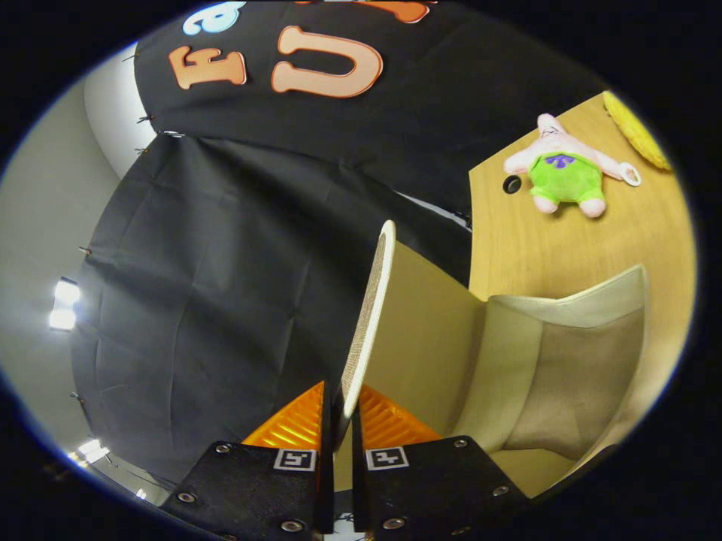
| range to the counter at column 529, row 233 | 43 cm |
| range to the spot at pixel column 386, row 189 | 101 cm |
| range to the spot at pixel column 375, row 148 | 83 cm |
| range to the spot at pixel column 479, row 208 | 61 cm |
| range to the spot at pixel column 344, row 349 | 81 cm |
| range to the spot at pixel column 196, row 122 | 70 cm |
